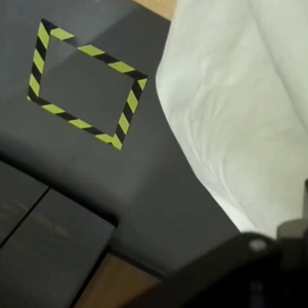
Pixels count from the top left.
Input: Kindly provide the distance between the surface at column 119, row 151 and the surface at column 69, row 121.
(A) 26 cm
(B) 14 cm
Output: (A)
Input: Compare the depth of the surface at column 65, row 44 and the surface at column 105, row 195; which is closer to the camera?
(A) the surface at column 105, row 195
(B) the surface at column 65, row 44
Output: (B)
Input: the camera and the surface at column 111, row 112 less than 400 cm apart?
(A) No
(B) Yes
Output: (B)
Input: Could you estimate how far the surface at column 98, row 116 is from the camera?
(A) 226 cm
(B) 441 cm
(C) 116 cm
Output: (A)
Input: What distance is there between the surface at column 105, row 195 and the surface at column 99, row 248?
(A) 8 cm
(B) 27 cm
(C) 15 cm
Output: (B)
